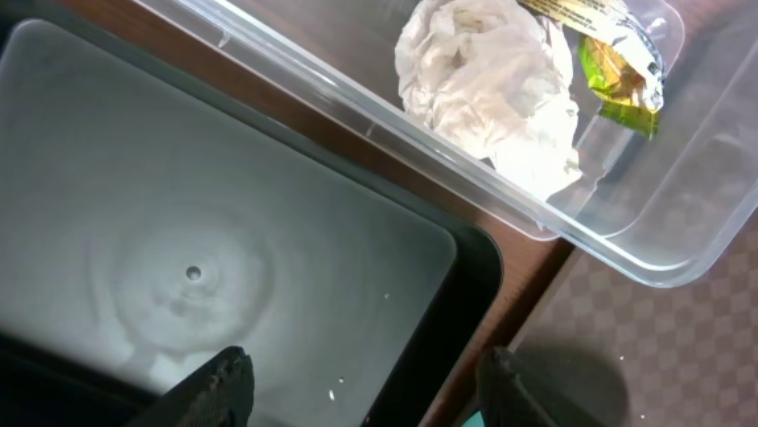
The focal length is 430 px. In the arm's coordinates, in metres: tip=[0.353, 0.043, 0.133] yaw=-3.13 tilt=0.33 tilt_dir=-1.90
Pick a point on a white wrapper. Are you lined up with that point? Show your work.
White wrapper: pixel (491, 77)
Going straight down, the gripper lands at: (331, 242)
Error right in the image ≈ 0.061 m
Error up in the image ≈ 0.077 m
Image right, in the arm's axes = (cos(yaw), sin(yaw)) = (cos(-3.13), sin(-3.13)) = (-1.000, -0.012)
Image up, in the arm's axes = (-sin(yaw), cos(yaw)) = (0.012, -1.000)
Move = error right × image right + error up × image up = 0.061 × (-1.000, -0.012) + 0.077 × (0.012, -1.000) = (-0.060, -0.078) m
Goal = tip + move = (0.353, 0.043) + (-0.060, -0.078) = (0.293, -0.035) m
Distance to move = √((-0.060)² + (-0.078)²) = 0.098 m
Lined up (within 0.02 m)? 0.098 ≥ 0.02, so no
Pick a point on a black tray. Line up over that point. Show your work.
Black tray: pixel (189, 245)
Going straight down, the gripper lands at: (331, 242)
Error right in the image ≈ -0.075 m
Error up in the image ≈ -0.001 m
Image right, in the arm's axes = (cos(yaw), sin(yaw)) = (cos(-3.13), sin(-3.13)) = (-1.000, -0.012)
Image up, in the arm's axes = (-sin(yaw), cos(yaw)) = (0.012, -1.000)
Move = error right × image right + error up × image up = -0.075 × (-1.000, -0.012) + (-0.001) × (0.012, -1.000) = (0.075, 0.002) m
Goal = tip + move = (0.353, 0.043) + (0.075, 0.002) = (0.428, 0.045) m
Distance to move = √(0.075² + 0.002²) = 0.075 m
Lined up already (within 0.02 m)? 0.075 ≥ 0.02, so no
